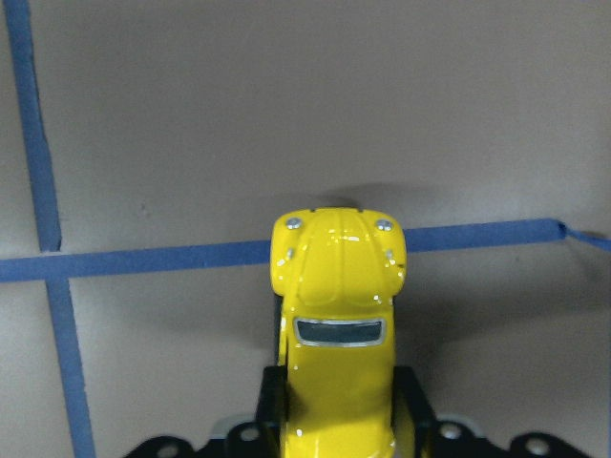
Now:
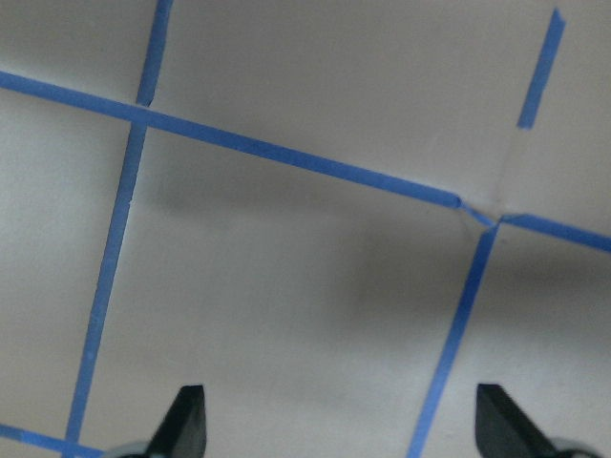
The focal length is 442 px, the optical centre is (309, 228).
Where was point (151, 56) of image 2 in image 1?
[36, 179]
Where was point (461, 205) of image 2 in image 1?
[567, 233]
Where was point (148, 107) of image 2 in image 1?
[59, 251]
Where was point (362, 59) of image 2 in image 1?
[340, 71]
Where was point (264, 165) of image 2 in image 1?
[251, 275]
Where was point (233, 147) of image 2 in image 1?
[197, 265]
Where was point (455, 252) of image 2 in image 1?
[581, 304]
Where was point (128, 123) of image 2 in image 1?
[40, 283]
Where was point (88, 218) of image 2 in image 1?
[37, 428]
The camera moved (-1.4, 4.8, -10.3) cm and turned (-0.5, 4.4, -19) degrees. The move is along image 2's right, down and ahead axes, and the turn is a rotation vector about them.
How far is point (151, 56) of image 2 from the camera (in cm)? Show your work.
In image 1: (36, 179)
Lens distortion: small
Corrected for the turn = (36, 179) rotated by (0.5, -4.4, 19) degrees = (21, 76)
Shift in x = 21 - 151 = -130 px
Pixels from centre = 21 - 309 = -288 px
Depth = (focal length * move right - pixels from centre * move ahead) / shift = (442 * (-1.4) - (-288) * (-10.3)) / (-130) = (-618.8 - 2966.4) / (-130) = -3585.2 / (-130) = 27.6 cm
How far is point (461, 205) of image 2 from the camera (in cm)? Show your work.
In image 1: (567, 233)
Lens distortion: small
Corrected for the turn = (567, 233) rotated by (0.5, -4.4, 19) degrees = (510, 304)
Shift in y = 304 - 205 = 99 px
Pixels from centre = 304 - 228 = 76 px
Depth = (focal length * move down - pixels from centre * move ahead) / shift = (442 * 4.8 - 76 * (-10.3)) / 99 = (2121.6 - (-782.8)) / 99 = 2904.4 / 99 = 29.3 cm
